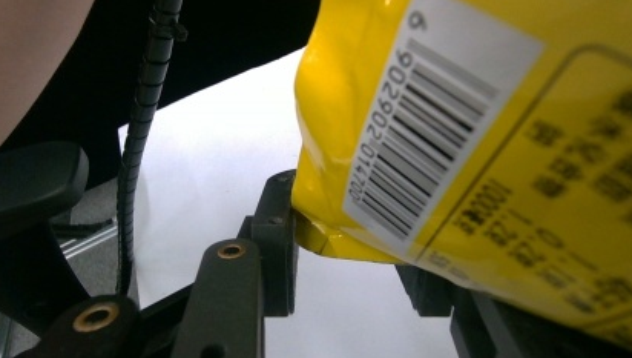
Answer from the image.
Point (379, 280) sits 8.6 inches from the camera.
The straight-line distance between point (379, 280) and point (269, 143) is 6.8 inches.
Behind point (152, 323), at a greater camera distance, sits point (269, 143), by 10.4 inches.
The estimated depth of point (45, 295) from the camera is 12.9 inches.
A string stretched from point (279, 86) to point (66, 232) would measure 48.3 inches.
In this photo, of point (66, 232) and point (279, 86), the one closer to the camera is point (279, 86).
